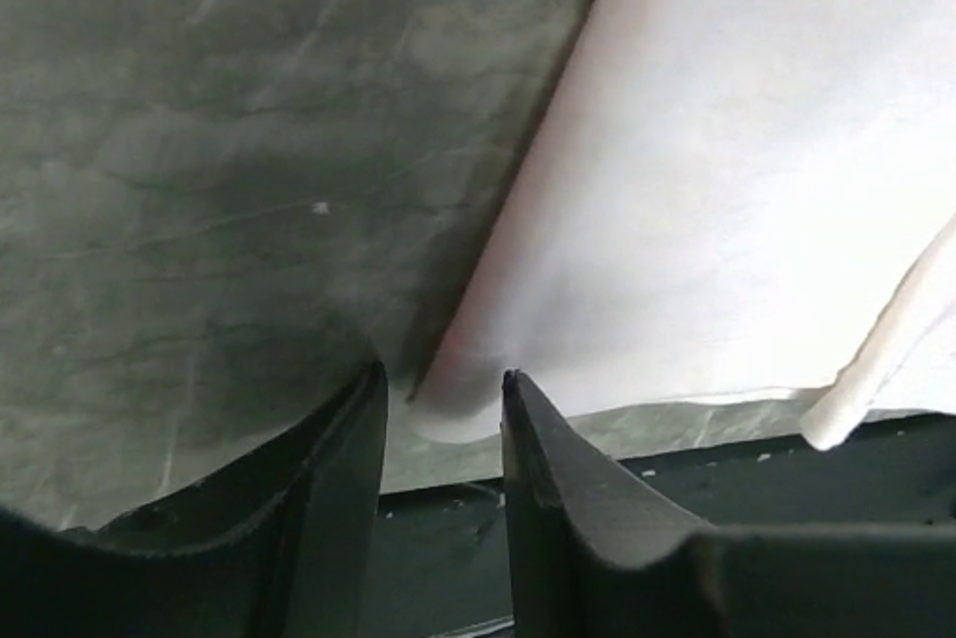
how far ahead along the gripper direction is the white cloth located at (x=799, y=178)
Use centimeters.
4.2 centimeters
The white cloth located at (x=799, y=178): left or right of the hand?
right
